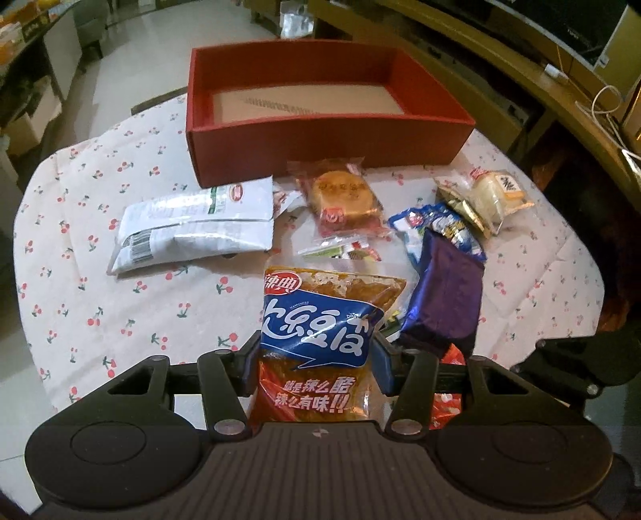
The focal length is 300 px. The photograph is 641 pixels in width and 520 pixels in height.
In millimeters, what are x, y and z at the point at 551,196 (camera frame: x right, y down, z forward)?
(394, -126, 386)

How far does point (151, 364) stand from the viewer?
85 millimetres

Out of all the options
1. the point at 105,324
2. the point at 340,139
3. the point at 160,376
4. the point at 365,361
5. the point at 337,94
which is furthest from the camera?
the point at 337,94

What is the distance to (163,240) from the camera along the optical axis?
7.48 inches

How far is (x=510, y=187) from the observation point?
0.262m

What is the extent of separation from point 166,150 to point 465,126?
1.019ft

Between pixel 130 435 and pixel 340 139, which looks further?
pixel 340 139

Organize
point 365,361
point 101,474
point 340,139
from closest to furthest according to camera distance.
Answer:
point 101,474
point 365,361
point 340,139

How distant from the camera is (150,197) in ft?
0.779

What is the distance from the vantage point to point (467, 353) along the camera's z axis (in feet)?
0.684

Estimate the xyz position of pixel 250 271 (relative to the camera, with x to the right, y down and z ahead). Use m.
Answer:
(-0.052, 0.001, 0.220)

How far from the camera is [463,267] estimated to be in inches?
8.88

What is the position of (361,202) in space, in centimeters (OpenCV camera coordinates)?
(3.4, -5.6, 23.9)

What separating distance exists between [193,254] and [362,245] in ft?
0.420

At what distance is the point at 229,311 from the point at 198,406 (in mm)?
71

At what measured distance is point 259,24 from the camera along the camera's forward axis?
1.116 m

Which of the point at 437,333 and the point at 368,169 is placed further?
the point at 368,169

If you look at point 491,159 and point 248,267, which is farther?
point 491,159

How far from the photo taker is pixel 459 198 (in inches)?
9.99

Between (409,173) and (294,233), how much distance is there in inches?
5.83

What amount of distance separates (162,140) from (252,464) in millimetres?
326

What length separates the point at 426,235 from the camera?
0.227m
